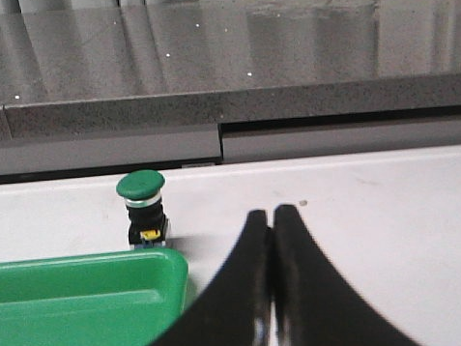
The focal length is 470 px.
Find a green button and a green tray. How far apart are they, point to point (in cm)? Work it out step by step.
Green button: pixel (140, 185), depth ~ 38.9 cm
Green tray: pixel (103, 303), depth ~ 37.5 cm
Difference across the image ~ 9.4 cm
Depth difference = 38.9 - 37.5 = 1.4 cm
Total distance = sqrt(difference across the image**2 + depth difference**2) = sqrt(9.4**2 + 1.4**2) = 9.5 cm
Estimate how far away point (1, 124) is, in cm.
52.1
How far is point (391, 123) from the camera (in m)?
0.572
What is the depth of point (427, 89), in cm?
53.2
